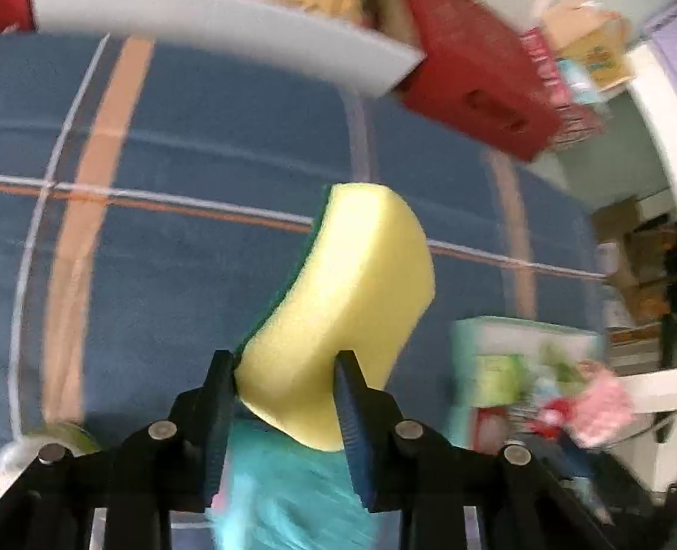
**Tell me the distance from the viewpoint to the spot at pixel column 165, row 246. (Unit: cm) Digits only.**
23.7

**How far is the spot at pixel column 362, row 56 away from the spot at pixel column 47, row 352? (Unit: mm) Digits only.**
422

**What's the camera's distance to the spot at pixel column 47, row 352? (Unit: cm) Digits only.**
17.9

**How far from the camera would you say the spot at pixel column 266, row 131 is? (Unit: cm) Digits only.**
30.3

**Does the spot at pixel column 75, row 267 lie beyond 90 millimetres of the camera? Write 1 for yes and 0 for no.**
1

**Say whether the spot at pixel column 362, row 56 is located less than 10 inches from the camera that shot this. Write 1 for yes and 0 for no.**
0

